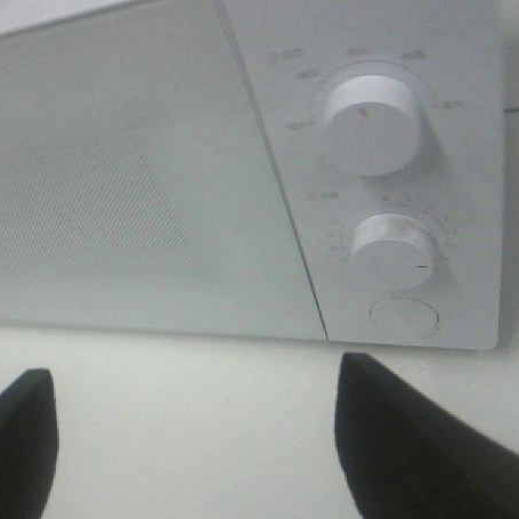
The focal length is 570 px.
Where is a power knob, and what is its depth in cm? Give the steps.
Pixel: (392, 248)
Opposite edges: (351, 252), (436, 252)
Span in pixels = 436 - 351 = 85 px
Actual span ≈ 3.9 cm
Distance = focal length · actual span / span in pixels = 570 · 3.9 / 85 = 26.2 cm
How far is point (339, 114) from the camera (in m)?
0.22
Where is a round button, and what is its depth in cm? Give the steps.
Pixel: (372, 122)
Opposite edges: (372, 75), (372, 176)
Span in pixels = 176 - 75 = 101 px
Actual span ≈ 3.9 cm
Distance = focal length · actual span / span in pixels = 570 · 3.9 / 101 = 22.0 cm
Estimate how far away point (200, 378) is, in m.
0.39
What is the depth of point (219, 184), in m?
0.27
